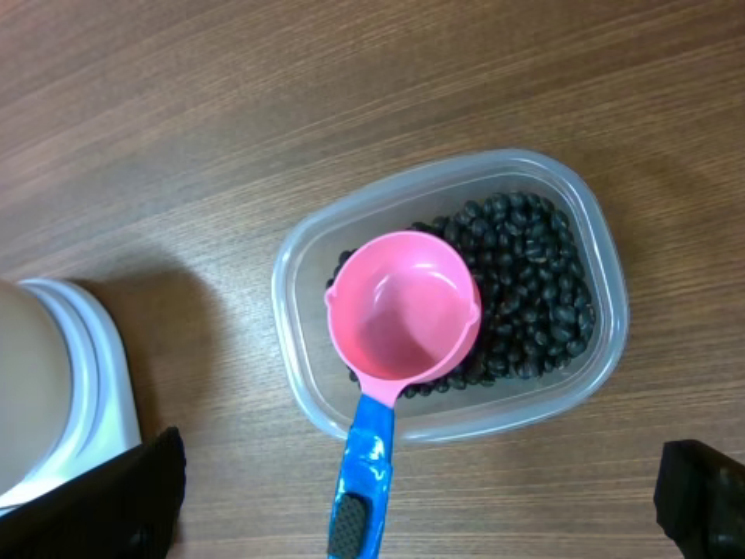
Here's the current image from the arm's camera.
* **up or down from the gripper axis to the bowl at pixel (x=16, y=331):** Down
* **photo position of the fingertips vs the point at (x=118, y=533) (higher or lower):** Higher
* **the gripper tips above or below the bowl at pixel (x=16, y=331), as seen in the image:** Below
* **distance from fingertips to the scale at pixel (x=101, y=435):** 13.7 inches
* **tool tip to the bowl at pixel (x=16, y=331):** 12.4 inches
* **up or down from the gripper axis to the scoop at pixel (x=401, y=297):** Down
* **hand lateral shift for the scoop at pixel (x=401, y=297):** Left: 0.6 inches
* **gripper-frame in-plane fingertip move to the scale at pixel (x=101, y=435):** Left: 9.0 inches, then down: 6.8 inches
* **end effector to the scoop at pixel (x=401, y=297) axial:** 6.5 inches
